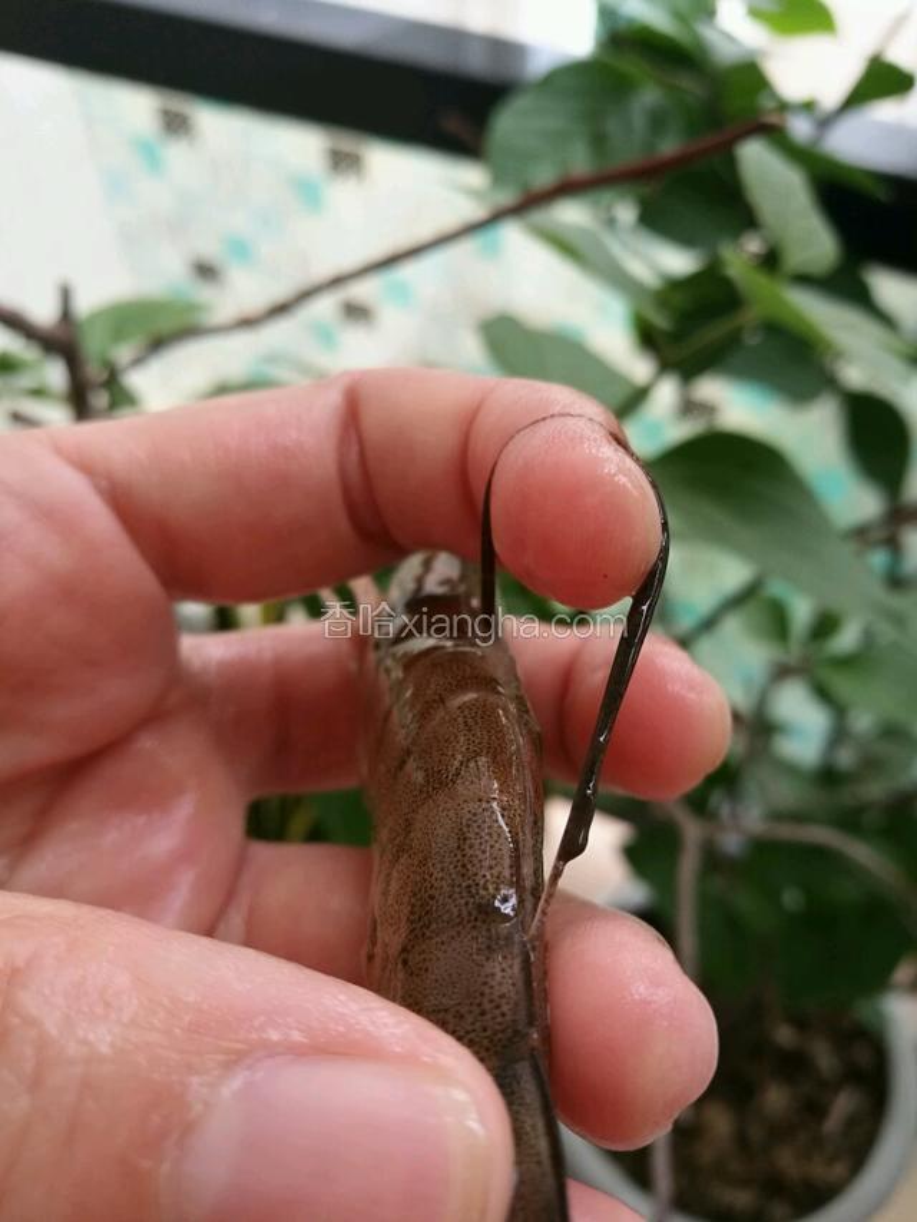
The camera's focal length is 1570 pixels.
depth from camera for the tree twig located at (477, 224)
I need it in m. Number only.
0.303
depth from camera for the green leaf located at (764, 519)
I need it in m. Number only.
0.283
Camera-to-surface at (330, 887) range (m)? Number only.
0.270
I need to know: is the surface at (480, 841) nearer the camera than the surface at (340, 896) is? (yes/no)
Yes
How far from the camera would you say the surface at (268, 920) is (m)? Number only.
0.269
